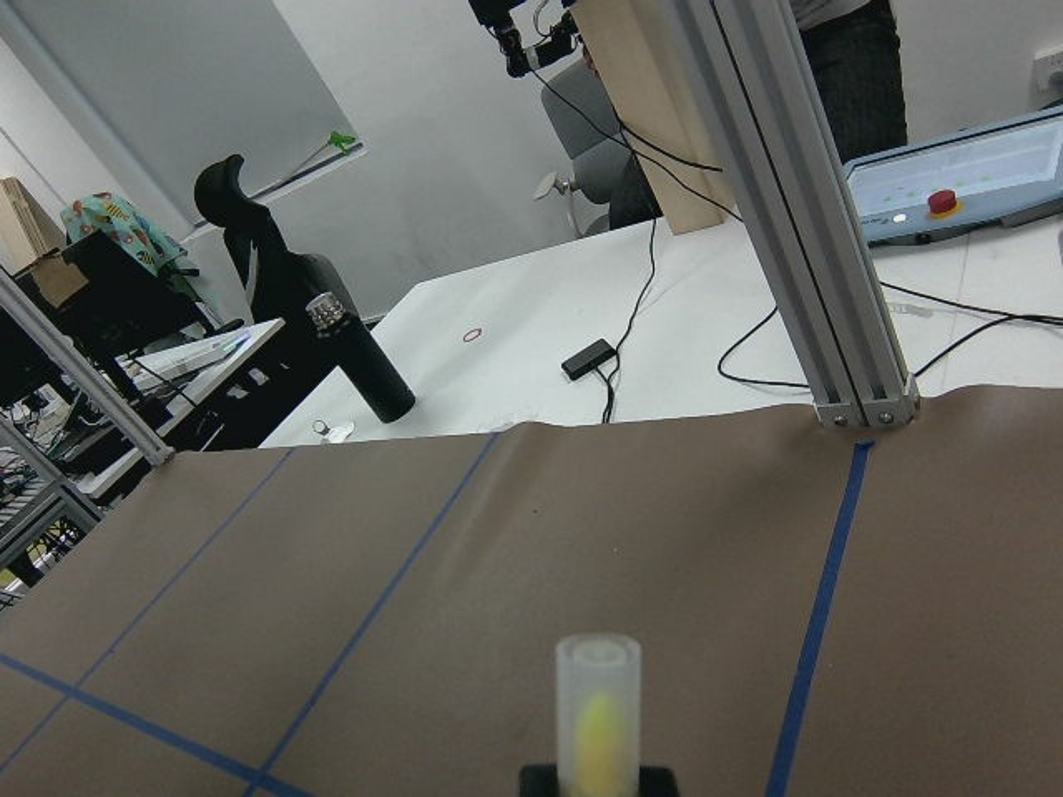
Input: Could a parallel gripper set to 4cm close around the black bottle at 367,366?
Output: no
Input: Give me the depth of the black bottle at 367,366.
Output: 121.6cm or so.
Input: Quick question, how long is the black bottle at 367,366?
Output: 23.3cm, roughly.
